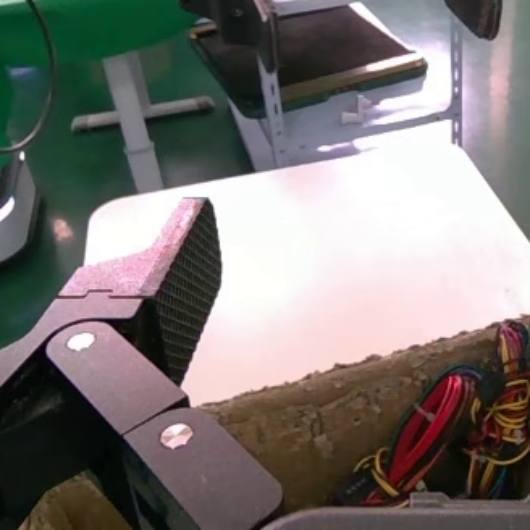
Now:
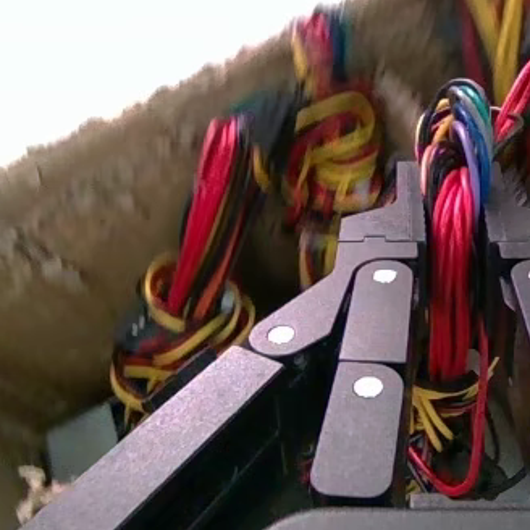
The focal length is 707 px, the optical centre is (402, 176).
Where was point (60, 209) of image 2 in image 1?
[342, 405]
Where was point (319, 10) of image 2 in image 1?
[512, 322]
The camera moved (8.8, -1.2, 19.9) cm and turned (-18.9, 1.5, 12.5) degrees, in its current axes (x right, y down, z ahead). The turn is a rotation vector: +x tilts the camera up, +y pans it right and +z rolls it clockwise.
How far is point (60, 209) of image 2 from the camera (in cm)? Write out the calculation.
Same point in image 1: (342, 405)
Lens distortion: small
Corrected for the turn = (342, 405) rotated by (18.9, -1.5, -12.5) degrees = (351, 175)
Shift in x = 351 - 60 = 291 px
Pixels from centre = 351 - 402 = -51 px
Depth = (focal length × move right - pixels from centre × move ahead) / shift = (707 × 8.8 - (-51) × 19.9) / 291 = (6221.6 - (-1014.9)) / 291 = 7236.5 / 291 = 24.9 cm
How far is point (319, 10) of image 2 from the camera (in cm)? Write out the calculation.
Same point in image 1: (512, 322)
Lens distortion: small
Corrected for the turn = (512, 322) rotated by (18.9, -1.5, -12.5) degrees = (496, 63)
Shift in x = 496 - 319 = 177 px
Pixels from centre = 496 - 402 = 94 px
Depth = (focal length × move right - pixels from centre × move ahead) / shift = (707 × 8.8 - 94 × 19.9) / 177 = (6221.6 - 1870.6) / 177 = 4351 / 177 = 24.6 cm
